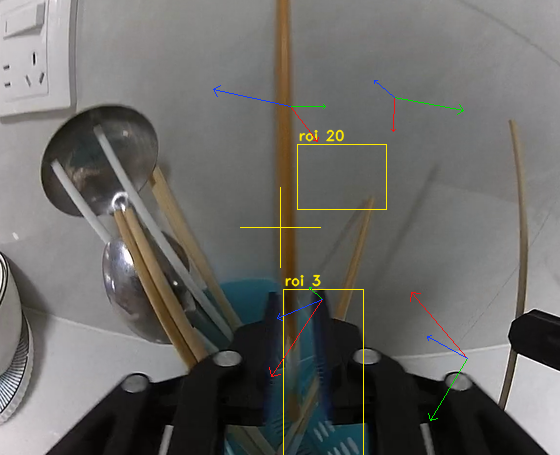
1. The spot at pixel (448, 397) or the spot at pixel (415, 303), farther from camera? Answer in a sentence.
From the camera's viewpoint, the farther of the spot at pixel (448, 397) and the spot at pixel (415, 303) is the spot at pixel (415, 303).
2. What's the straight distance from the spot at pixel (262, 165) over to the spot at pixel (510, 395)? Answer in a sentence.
Measured point to point, the spot at pixel (262, 165) and the spot at pixel (510, 395) are 0.410 m apart.
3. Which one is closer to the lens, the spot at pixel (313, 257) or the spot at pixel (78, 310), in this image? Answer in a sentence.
The spot at pixel (313, 257) and the spot at pixel (78, 310) differ in depth, and the closer of them is the spot at pixel (313, 257).
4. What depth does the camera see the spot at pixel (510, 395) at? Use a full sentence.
The distance from the camera to the spot at pixel (510, 395) comes out to 0.259 m.
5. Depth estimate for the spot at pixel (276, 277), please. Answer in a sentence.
The z-distance from the camera to the spot at pixel (276, 277) is 0.224 m.
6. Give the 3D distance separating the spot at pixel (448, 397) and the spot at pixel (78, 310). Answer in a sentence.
As the crow flies, the spot at pixel (448, 397) to the spot at pixel (78, 310) is 0.337 m.
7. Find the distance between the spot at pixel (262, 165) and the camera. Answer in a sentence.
The range from the camera to the spot at pixel (262, 165) is 0.173 m.
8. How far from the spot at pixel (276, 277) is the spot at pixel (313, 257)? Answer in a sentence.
The real-world distance between the spot at pixel (313, 257) and the spot at pixel (276, 277) is approximately 0.032 m.
